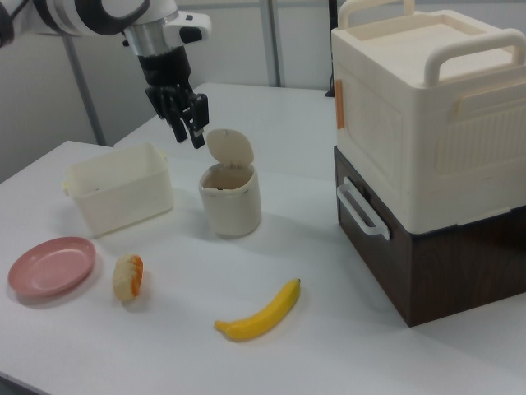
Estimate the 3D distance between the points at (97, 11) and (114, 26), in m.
0.032
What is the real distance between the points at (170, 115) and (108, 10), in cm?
24.7
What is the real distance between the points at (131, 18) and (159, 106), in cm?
21.4
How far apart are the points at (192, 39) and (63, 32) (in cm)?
18.3
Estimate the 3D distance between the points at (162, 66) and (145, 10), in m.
0.092
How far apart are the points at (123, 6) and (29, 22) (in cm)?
14.4
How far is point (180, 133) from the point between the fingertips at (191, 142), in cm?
2.7
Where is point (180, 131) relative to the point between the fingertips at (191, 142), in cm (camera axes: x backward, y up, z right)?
-0.5, 2.1, -2.0
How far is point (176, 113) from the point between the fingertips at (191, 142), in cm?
5.7
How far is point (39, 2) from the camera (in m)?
0.677
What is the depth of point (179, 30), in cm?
75.0
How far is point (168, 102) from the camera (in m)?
0.851
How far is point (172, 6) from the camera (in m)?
0.750
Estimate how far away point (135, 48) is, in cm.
76.4
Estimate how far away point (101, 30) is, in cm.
66.6
